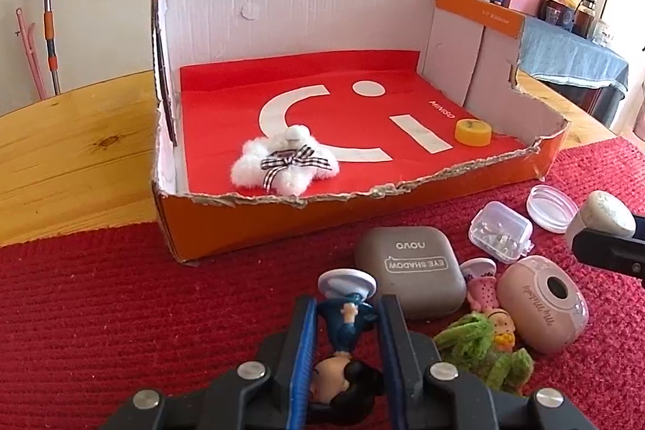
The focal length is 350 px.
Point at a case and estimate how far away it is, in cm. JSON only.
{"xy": [409, 263], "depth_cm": 15.5}
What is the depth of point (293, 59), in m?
0.31
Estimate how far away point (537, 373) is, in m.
0.14
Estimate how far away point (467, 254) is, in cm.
18.8
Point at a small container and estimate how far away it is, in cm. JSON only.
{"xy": [499, 232], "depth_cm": 18.8}
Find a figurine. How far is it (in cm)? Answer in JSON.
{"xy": [346, 323], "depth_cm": 11.0}
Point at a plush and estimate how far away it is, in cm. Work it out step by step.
Pixel: (286, 166)
Endpoints: (231, 182), (331, 149)
Apparent size = sqrt((331 - 231)^2 + (182 - 149)^2) = 105 px
Actual size: about 6.3 cm
Distance = focal length * actual size / apparent size = 350 * 6.3 / 105 = 21.0 cm
